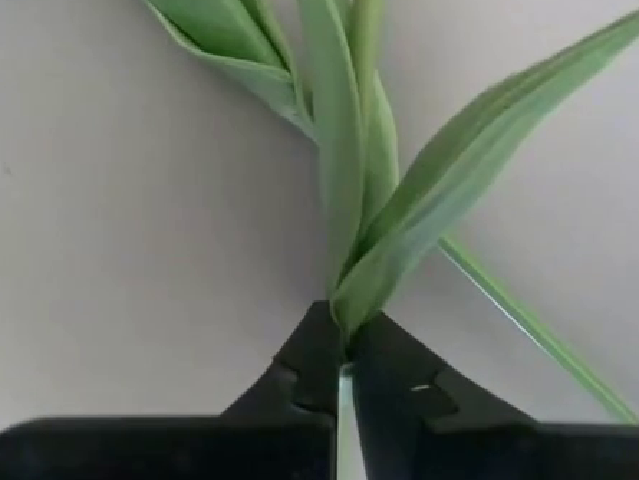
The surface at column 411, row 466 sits 2.5 in from the camera.
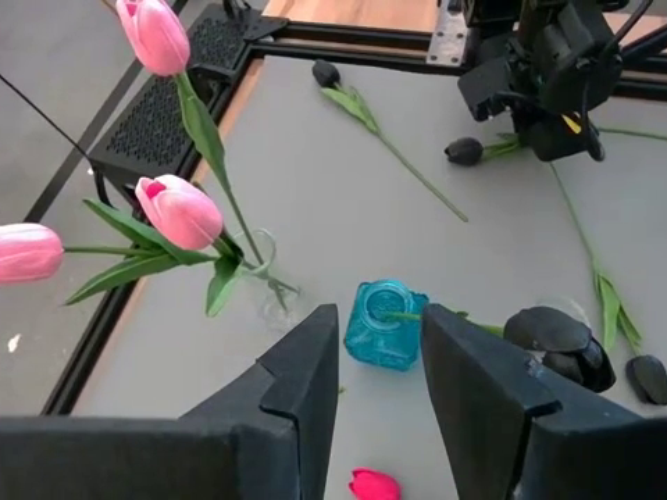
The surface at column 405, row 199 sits 22.4 in from the camera.
